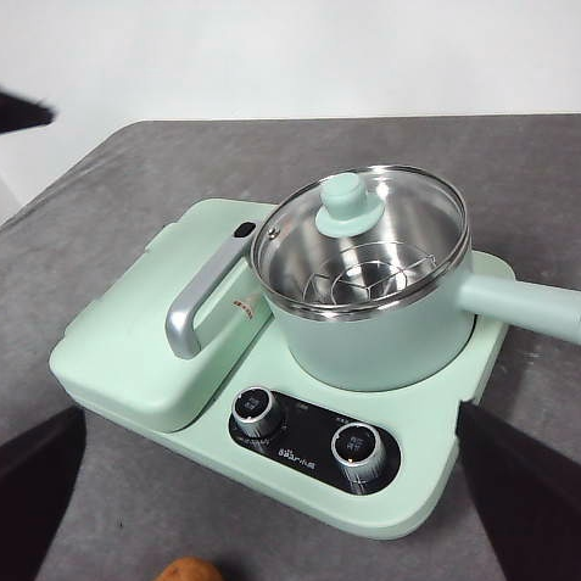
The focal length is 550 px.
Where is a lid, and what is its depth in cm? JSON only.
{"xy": [362, 242], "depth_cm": 39.9}
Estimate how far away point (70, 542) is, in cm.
45.9
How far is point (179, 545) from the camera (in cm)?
42.7
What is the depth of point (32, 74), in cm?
116.8
